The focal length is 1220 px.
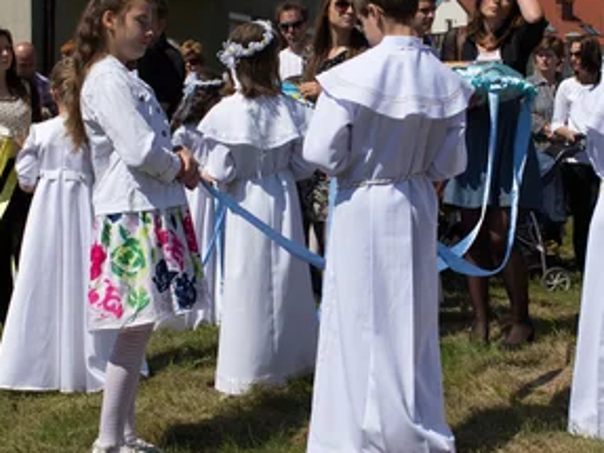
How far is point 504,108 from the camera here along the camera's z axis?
262 inches

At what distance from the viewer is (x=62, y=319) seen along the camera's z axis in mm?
6746

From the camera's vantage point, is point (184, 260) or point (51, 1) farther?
point (51, 1)

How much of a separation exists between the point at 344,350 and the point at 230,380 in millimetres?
1648

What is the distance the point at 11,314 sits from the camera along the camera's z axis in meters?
6.81

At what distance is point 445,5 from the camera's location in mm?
76466

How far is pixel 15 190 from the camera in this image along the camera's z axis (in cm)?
820

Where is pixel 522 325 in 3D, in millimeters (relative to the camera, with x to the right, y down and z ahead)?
(1276, 574, 7000)

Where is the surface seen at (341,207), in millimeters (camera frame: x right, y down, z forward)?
(162, -77, 4947)

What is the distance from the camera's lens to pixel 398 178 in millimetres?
4901

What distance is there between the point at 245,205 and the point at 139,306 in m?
1.65

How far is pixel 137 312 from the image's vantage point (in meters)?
5.05

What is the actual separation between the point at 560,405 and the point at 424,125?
1.79 m

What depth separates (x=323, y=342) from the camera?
5.01 m

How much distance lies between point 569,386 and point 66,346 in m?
2.69

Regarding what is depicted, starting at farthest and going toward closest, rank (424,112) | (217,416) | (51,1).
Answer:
(51,1), (217,416), (424,112)

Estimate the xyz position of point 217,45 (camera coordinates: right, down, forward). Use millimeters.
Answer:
(-1378, -2985, 20326)

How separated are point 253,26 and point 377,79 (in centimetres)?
198

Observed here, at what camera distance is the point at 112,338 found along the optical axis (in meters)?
6.73

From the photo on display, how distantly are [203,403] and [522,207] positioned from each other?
2.37m

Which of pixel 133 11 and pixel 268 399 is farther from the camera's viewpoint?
pixel 268 399

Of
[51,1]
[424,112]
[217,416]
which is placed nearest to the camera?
[424,112]

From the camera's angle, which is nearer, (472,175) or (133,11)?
(133,11)
